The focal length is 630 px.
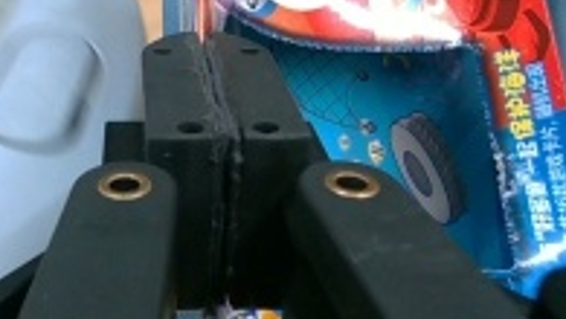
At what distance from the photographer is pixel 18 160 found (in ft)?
0.385

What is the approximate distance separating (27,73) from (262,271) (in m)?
0.077

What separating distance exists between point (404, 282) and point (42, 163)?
8.0 centimetres

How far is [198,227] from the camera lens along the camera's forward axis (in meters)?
0.087

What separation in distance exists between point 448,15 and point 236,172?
113mm

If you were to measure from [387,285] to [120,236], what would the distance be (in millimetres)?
27

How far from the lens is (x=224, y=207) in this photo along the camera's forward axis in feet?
0.288

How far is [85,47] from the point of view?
0.147 metres

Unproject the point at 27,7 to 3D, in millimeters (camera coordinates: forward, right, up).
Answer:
(151, -65, 39)

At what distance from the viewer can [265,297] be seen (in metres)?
0.093

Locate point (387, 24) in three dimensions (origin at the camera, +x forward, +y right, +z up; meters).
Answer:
(0.174, 0.027, 0.036)

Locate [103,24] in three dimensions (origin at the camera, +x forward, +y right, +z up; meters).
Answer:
(0.156, -0.046, 0.035)

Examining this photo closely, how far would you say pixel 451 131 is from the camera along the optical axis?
0.593 ft

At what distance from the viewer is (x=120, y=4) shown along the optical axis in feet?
0.548

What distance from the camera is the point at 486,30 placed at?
6.97 inches

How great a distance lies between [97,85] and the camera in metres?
0.140
